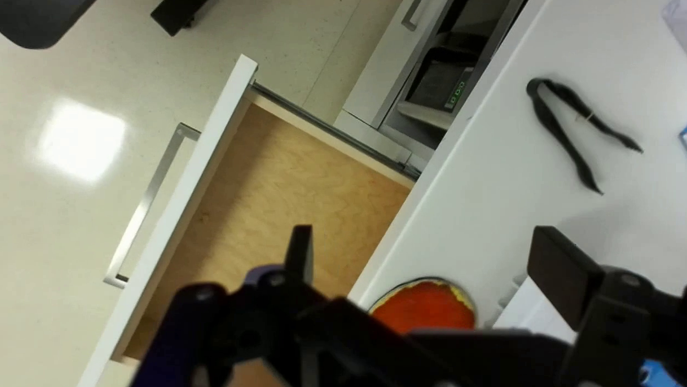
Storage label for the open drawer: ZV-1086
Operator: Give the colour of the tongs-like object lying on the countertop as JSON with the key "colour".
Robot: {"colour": "black"}
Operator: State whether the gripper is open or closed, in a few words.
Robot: Open
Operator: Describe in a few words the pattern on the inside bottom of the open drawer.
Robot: Wood grain
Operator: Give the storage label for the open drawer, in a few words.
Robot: ZV-1086
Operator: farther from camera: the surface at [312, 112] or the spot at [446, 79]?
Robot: The surface at [312, 112].
